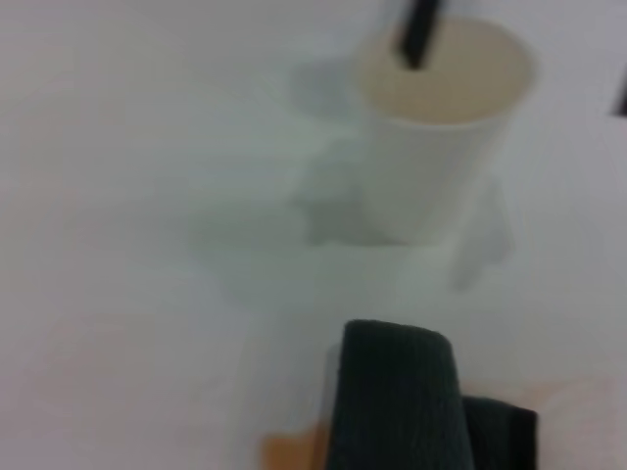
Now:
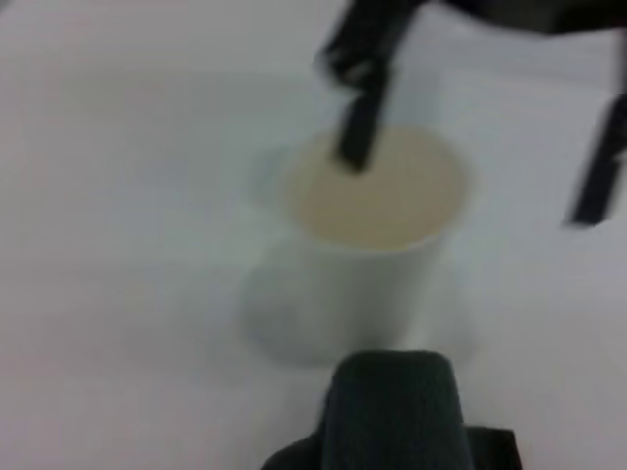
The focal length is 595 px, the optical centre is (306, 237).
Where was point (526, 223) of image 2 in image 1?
[559, 124]
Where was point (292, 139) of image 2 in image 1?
[332, 43]
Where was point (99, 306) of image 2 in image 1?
[159, 192]
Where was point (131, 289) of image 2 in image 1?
[187, 178]
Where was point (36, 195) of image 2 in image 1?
[91, 92]
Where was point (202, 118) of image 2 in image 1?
[244, 23]
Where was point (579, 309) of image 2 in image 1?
[606, 201]
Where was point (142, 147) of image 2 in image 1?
[187, 49]
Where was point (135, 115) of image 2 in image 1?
[179, 18]
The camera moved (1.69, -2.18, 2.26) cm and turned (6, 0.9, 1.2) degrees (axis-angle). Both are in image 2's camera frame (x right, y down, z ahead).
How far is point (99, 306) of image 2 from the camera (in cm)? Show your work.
In image 1: (159, 192)
Lens distortion: small
Without the rotation = (159, 192) rotated by (-6, -0.9, -1.2) degrees = (149, 258)
Disparity in x = 149 − 99 = 50 px
Pixels from centre = 149 − 306 = -157 px
Depth = (focal length × move right − pixels from centre × move ahead) / disparity = (595 × 1.69 − (-157) × 2.26) / 50 = (1005.55 − (-354.82)) / 50 = 1360.37 / 50 = 27.2 cm
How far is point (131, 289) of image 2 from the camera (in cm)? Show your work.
In image 1: (187, 178)
Lens distortion: small
Without the rotation = (187, 178) rotated by (-6, -0.9, -1.2) degrees = (177, 243)
Disparity in x = 177 − 131 = 46 px
Pixels from centre = 177 − 306 = -129 px
Depth = (focal length × move right − pixels from centre × move ahead) / disparity = (595 × 1.69 − (-129) × 2.26) / 46 = (1005.55 − (-291.54)) / 46 = 1297.09 / 46 = 28.2 cm
